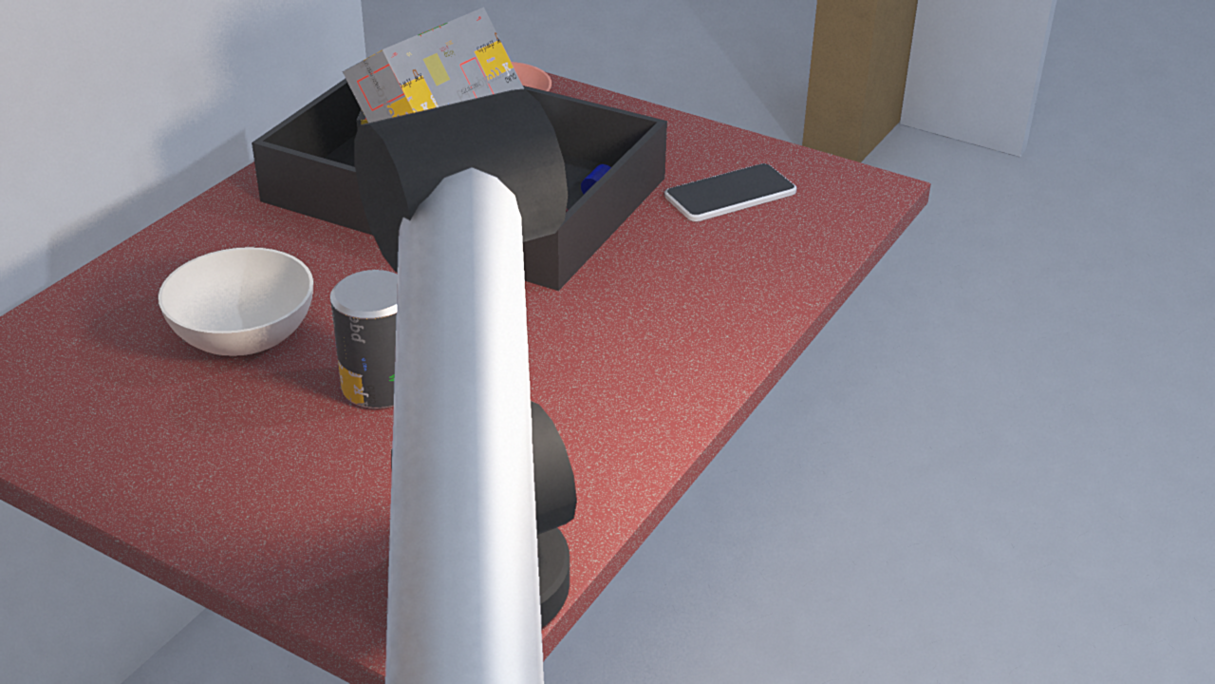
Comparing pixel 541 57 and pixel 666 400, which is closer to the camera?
pixel 666 400

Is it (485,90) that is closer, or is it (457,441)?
(457,441)

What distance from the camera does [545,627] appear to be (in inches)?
44.99

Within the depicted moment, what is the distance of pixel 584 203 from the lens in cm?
151.0

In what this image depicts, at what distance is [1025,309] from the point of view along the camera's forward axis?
2.84 meters

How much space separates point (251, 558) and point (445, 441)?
0.49 m

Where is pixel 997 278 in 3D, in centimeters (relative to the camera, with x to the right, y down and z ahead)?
(77.5, -12.6, 292.1)

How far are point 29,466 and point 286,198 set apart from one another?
1.505 feet

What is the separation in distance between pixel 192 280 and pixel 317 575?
0.41 metres

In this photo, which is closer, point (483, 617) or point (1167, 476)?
point (483, 617)

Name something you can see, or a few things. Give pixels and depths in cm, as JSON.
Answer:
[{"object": "can", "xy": [366, 336], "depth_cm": 130.2}, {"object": "phone", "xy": [729, 192], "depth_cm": 166.2}]

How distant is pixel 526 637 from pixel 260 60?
4.456 ft

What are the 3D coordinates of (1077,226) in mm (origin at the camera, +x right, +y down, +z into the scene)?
(987, -242, 3083)

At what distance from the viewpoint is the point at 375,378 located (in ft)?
4.36

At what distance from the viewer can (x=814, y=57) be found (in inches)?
124.90

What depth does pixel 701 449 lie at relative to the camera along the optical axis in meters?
1.32

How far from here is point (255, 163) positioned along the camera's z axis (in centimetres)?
161.9

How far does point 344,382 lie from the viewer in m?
1.35
